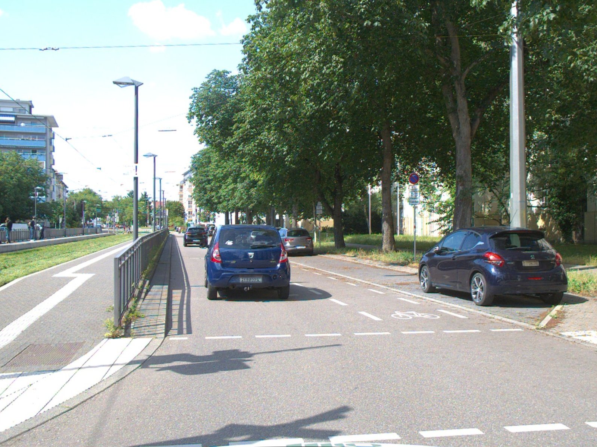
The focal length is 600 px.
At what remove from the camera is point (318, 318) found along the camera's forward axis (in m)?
9.76

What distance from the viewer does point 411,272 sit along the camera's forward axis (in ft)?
63.3

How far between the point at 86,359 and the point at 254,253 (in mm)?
5279

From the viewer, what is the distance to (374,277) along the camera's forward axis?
1790 cm

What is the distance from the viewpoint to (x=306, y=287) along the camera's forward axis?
49.6ft

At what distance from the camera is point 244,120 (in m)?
30.8

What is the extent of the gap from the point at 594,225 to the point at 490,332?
36.7 m

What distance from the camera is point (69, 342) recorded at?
7.60 m

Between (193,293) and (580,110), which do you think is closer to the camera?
(193,293)

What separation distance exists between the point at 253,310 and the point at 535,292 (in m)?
5.60

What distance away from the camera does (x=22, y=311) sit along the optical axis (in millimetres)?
9622

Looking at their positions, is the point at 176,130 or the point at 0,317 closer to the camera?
the point at 0,317

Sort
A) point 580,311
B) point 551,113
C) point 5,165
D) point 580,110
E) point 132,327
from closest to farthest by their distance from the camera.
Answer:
point 132,327
point 580,311
point 580,110
point 551,113
point 5,165

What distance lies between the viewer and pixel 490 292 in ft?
36.7

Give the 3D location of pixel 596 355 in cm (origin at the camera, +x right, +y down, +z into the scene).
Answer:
(348, 147, 703)

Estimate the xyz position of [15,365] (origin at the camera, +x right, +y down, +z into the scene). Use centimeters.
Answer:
(-301, 144, 643)

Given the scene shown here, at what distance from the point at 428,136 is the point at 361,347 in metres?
21.3

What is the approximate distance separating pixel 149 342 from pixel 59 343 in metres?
1.13

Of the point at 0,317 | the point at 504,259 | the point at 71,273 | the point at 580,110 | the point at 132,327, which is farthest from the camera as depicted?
the point at 580,110

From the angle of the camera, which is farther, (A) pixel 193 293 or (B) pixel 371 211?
(B) pixel 371 211

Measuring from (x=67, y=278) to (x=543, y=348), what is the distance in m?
10.4

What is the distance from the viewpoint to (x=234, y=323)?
30.1ft

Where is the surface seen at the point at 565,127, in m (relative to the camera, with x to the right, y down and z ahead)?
(9.48, -3.24, 21.32)
